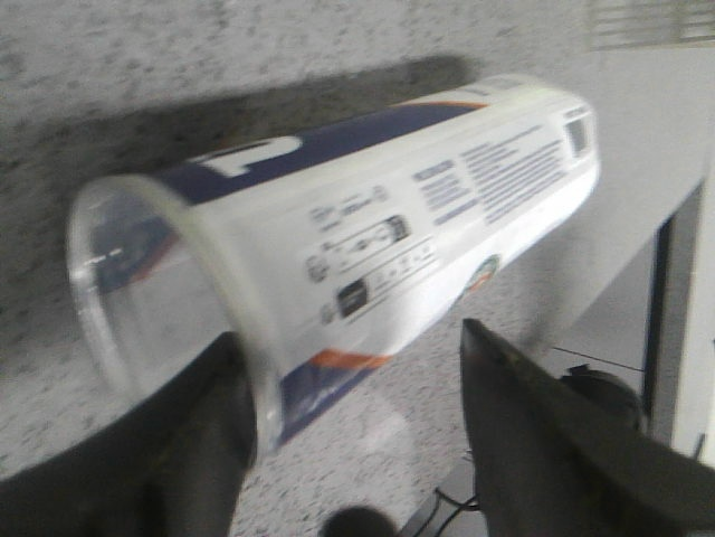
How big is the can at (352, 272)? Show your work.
Real size ≈ 17.1 cm
Edges: (88, 341), (566, 217)
Size in pixels = sqrt((566 - 88)^2 + (341 - 217)^2) = 494 px
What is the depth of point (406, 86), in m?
0.245
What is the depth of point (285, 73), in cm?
19.3
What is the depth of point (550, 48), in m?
0.350
